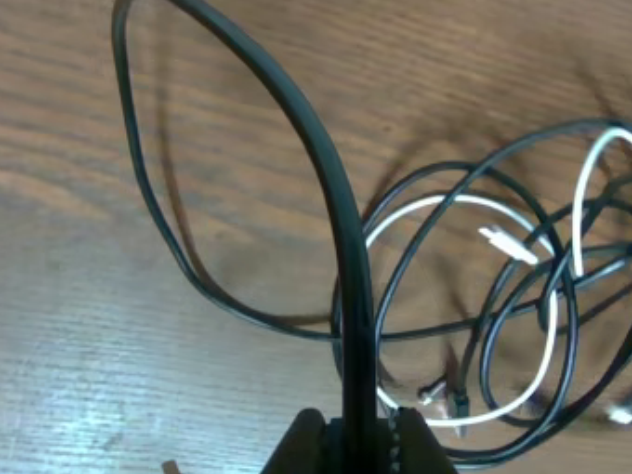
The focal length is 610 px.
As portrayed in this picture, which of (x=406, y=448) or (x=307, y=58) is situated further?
(x=307, y=58)

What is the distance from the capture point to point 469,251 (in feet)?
1.106

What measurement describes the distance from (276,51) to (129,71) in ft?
0.237

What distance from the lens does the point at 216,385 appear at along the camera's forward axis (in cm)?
31.6

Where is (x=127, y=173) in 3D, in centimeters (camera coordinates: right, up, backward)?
(-9.1, 3.1, -30.1)

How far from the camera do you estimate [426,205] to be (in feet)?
1.084

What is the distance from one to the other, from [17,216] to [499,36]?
0.267 meters

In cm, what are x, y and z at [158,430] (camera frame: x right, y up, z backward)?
(-7.9, -9.8, -31.2)

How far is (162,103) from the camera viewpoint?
302 mm

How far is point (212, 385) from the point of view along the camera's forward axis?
0.316 metres

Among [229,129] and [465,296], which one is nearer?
[229,129]

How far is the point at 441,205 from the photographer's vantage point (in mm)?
328

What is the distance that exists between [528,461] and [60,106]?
1.057ft

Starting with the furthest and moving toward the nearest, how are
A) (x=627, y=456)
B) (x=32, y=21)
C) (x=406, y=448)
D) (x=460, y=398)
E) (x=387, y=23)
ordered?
(x=627, y=456) > (x=460, y=398) > (x=387, y=23) > (x=32, y=21) > (x=406, y=448)

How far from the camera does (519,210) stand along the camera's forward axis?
0.341m

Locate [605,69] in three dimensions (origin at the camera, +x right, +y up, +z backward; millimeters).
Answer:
(173, 100, -346)

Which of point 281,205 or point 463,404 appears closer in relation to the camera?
point 281,205

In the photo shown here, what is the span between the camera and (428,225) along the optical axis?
1.073 feet

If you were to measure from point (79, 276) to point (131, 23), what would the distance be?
0.124 m

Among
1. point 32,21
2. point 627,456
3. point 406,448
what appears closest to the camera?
point 406,448

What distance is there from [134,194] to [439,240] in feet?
0.531

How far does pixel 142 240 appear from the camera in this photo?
0.999 ft

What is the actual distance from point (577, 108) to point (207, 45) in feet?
0.698
